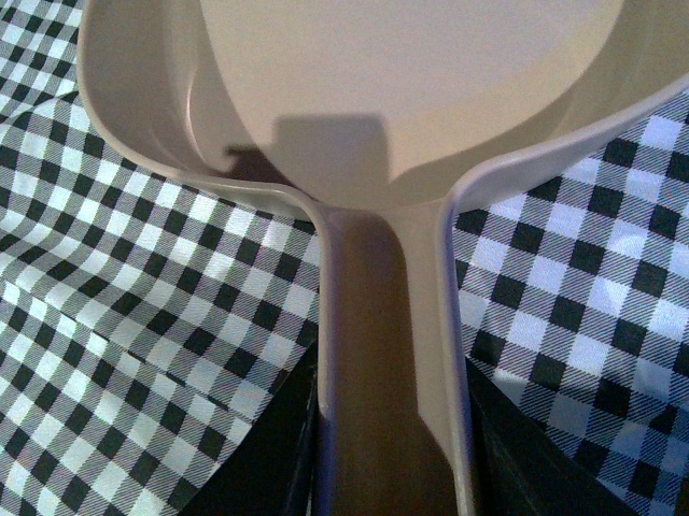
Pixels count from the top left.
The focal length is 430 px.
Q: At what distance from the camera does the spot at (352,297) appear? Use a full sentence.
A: The range from the camera to the spot at (352,297) is 3.8 inches.
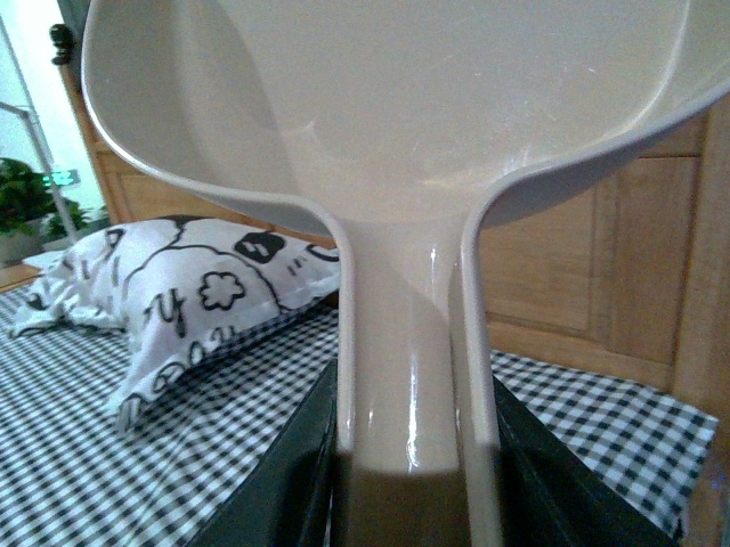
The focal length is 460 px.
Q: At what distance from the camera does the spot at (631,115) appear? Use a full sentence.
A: The range from the camera to the spot at (631,115) is 6.1 inches.
